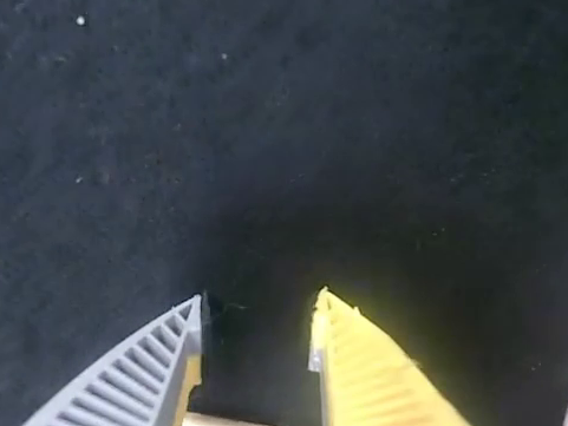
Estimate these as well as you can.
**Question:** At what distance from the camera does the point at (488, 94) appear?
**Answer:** About 127 mm.

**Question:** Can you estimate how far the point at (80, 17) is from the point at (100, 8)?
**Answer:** Somewhere around 5 mm.

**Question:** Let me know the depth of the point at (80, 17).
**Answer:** 122 mm.

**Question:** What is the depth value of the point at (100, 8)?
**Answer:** It's roughly 121 mm from the lens.

